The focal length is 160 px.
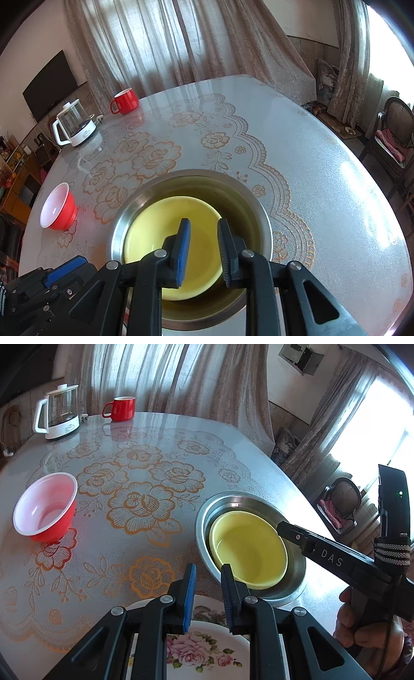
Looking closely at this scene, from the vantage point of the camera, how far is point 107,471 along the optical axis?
26.9 centimetres

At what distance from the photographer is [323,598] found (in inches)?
8.69

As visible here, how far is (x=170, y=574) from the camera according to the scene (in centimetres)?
18.3

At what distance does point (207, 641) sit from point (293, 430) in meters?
2.929

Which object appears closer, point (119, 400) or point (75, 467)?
point (75, 467)

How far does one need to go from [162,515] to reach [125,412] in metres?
0.458

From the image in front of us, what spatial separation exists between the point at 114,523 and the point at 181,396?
66.07 inches

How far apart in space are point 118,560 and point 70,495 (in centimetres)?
11.1

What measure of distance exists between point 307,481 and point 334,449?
67.0 cm

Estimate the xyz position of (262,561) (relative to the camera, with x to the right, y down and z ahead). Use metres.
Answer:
(0.077, 0.067, 0.206)

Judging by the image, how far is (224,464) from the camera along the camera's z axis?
0.409 metres

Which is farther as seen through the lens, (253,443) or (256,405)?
(256,405)

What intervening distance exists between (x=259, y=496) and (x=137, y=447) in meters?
0.319

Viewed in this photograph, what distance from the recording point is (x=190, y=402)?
1.395 meters

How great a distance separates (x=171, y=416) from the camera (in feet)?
1.916

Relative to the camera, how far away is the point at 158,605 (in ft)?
0.215

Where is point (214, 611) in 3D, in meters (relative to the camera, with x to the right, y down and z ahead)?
(0.007, 0.094, 0.132)

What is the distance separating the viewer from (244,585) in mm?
89

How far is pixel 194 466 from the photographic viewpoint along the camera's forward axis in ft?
1.182

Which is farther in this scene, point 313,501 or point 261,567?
point 313,501

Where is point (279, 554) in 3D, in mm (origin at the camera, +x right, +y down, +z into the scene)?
(96, 56, 194)

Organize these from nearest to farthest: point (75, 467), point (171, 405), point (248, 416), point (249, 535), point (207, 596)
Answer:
1. point (207, 596)
2. point (249, 535)
3. point (75, 467)
4. point (171, 405)
5. point (248, 416)

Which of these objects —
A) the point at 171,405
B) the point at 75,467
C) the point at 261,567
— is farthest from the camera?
the point at 171,405
